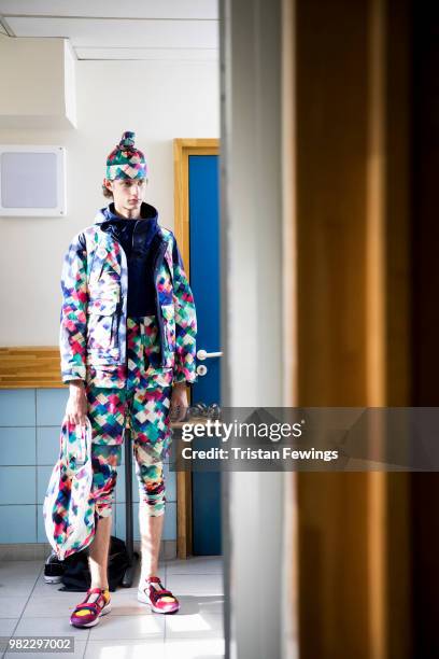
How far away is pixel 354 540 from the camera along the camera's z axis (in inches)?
23.7

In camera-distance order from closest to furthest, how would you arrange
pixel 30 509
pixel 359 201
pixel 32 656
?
pixel 359 201 → pixel 32 656 → pixel 30 509

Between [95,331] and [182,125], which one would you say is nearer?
[95,331]

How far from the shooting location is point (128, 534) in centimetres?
285

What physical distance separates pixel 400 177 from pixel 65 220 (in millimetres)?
2648

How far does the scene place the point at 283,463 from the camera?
64 cm

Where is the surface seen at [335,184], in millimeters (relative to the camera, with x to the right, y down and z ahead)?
(100, -125, 604)

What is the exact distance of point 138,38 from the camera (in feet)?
9.24

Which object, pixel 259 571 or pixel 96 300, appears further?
pixel 96 300

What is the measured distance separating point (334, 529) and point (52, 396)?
2611 millimetres

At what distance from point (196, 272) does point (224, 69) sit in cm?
245

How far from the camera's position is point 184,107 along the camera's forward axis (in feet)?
10.1

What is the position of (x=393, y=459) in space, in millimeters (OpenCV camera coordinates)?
(150, 112, 603)

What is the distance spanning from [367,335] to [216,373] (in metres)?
2.59

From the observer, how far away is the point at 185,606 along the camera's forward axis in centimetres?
258

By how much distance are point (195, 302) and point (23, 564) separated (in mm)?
1376

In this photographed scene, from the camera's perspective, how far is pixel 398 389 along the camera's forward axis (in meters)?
0.60

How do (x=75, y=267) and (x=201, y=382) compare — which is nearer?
(x=75, y=267)

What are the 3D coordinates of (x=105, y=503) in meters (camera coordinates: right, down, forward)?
(-0.40, 0.61, 2.46)

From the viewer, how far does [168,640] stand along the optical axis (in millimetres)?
2311

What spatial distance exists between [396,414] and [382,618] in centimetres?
18

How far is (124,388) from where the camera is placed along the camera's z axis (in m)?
2.45

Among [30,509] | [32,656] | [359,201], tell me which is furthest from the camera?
[30,509]
